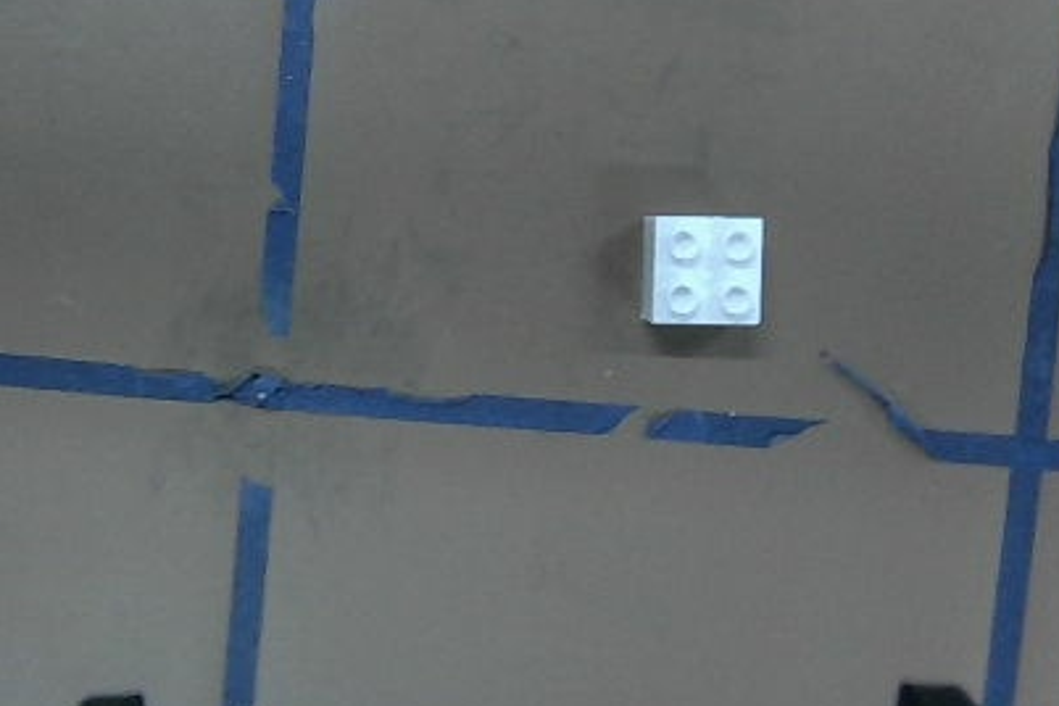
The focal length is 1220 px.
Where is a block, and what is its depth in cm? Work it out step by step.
Position in the image: (702, 264)
Endpoints: (644, 271), (762, 271)
Size in pixels = 762 − 644 = 118 px
Real size ≈ 3.5 cm
Distance = focal length × real size / size in pixels = 1220 × 3.5 / 118 = 36.2 cm
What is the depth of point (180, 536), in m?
0.381
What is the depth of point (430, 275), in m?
0.378
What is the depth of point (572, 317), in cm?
37.8
